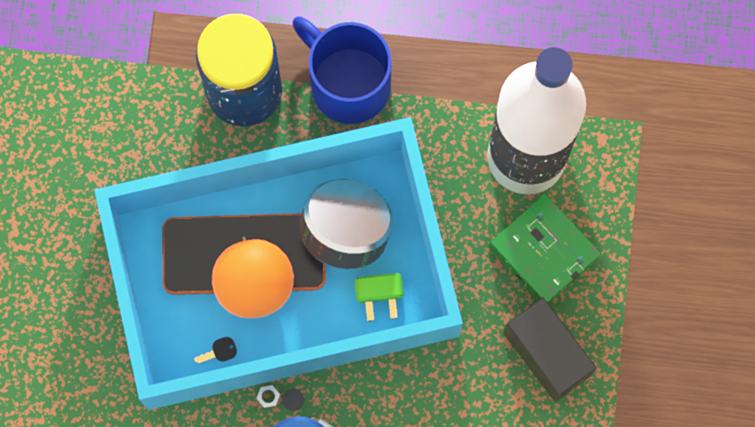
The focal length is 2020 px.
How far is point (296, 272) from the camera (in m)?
1.91
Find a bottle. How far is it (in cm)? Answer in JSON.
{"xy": [536, 124], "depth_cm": 173.4}
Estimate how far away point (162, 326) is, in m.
1.91
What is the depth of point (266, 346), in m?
1.90
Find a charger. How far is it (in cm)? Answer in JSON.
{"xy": [379, 292], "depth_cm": 189.6}
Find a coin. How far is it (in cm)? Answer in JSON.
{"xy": [293, 399], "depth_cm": 189.1}
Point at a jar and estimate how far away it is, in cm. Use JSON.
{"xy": [239, 69], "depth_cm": 182.2}
